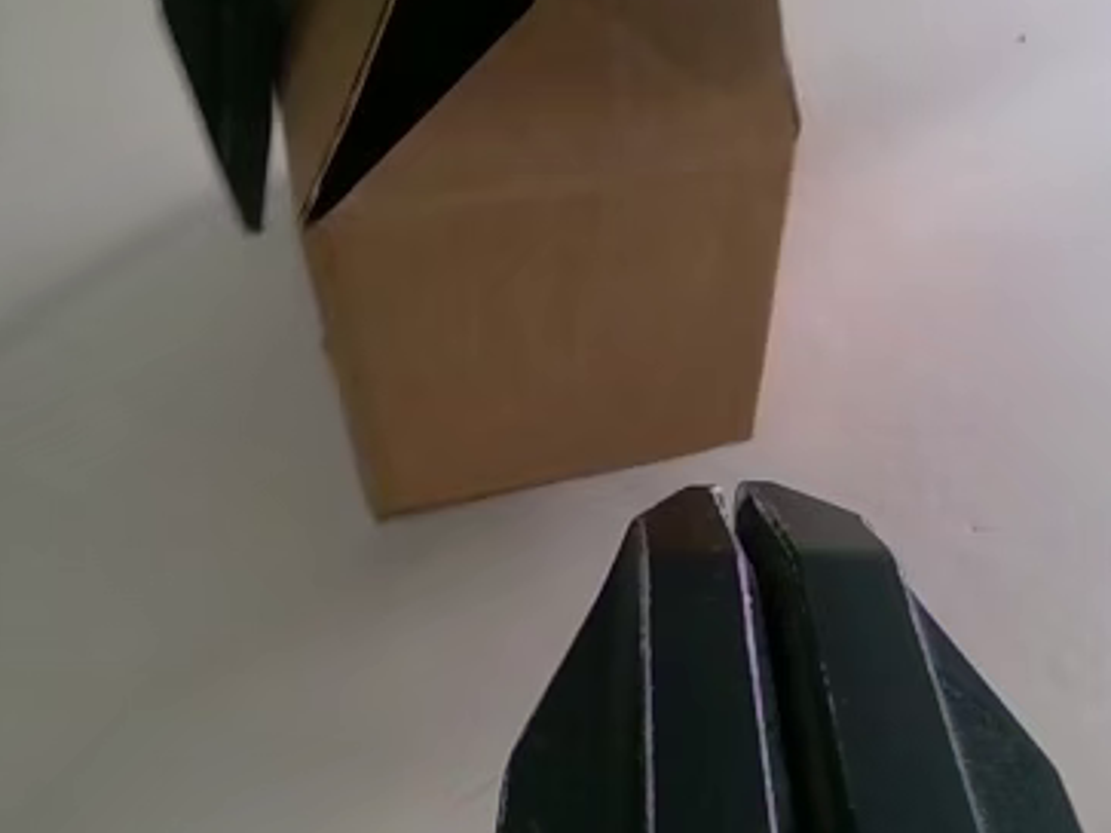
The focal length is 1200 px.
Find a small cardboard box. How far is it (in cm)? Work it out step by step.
Pixel: (540, 166)
Edges: (307, 249), (792, 145)
Apparent size = sqrt((792 - 307)**2 + (249 - 145)**2) = 496 px
Physical size ~ 6.0 cm
Depth = focal length * physical size / apparent size = 1200 * 6.0 / 496 = 14.5 cm
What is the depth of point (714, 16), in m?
0.139
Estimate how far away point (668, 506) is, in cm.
8.8
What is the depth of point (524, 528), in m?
0.197
